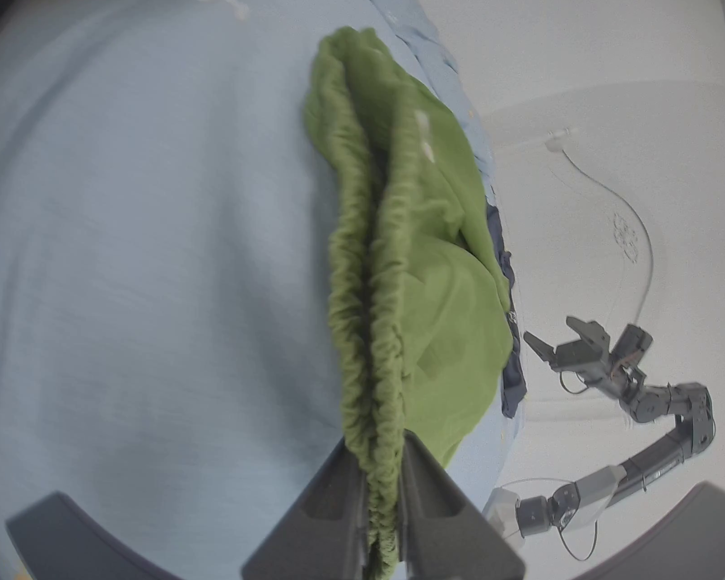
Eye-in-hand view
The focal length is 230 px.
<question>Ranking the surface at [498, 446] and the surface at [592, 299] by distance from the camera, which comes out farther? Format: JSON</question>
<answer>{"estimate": "surface at [592, 299]"}</answer>
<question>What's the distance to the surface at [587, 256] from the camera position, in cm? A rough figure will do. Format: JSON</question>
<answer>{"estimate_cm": 69}</answer>
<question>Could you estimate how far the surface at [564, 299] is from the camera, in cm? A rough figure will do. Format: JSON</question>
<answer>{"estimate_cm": 72}</answer>
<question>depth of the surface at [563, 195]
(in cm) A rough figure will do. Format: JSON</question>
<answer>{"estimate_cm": 81}</answer>
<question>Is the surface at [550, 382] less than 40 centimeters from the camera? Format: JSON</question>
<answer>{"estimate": false}</answer>
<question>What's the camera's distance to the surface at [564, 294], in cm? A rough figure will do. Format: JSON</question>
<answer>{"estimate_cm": 72}</answer>
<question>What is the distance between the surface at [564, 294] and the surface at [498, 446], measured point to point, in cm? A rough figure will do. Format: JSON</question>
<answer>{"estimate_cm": 69}</answer>
